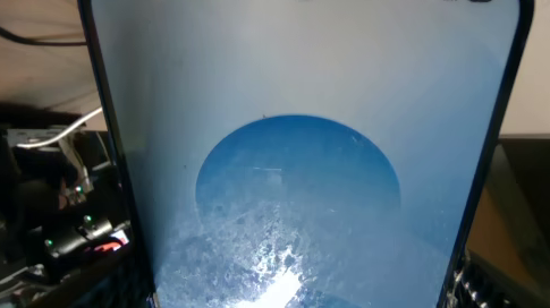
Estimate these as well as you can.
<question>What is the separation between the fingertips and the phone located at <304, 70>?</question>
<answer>2.1 inches</answer>
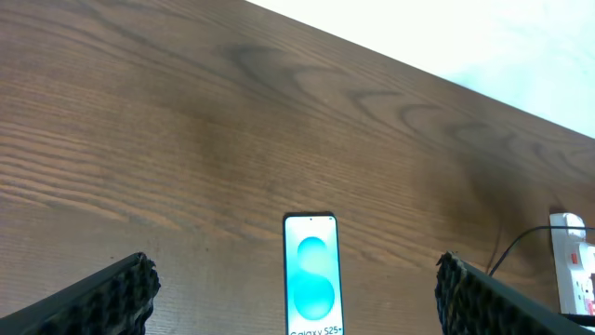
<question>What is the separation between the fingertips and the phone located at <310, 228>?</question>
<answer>12.1 inches</answer>
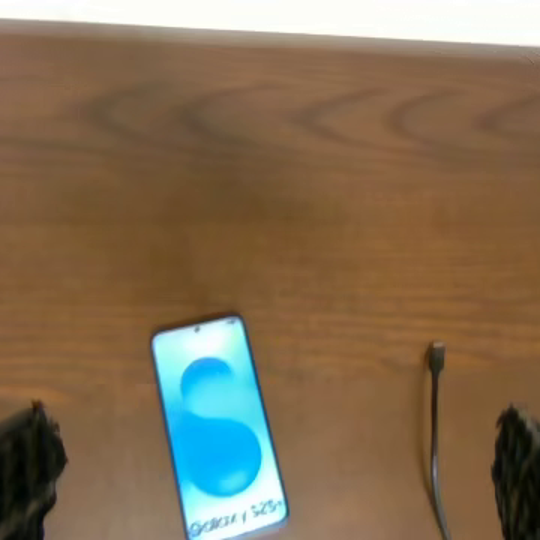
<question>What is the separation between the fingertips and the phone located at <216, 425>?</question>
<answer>11.2 inches</answer>
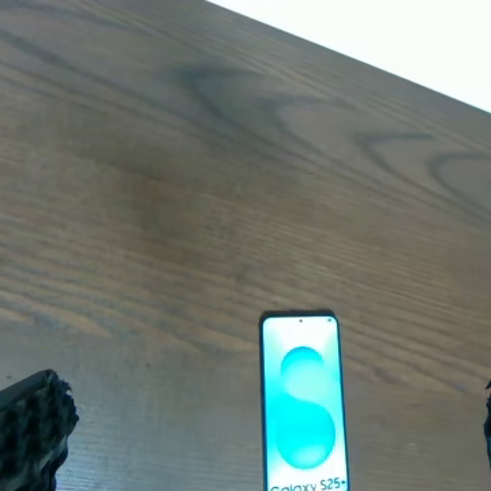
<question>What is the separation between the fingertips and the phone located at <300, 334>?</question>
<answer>12.1 inches</answer>
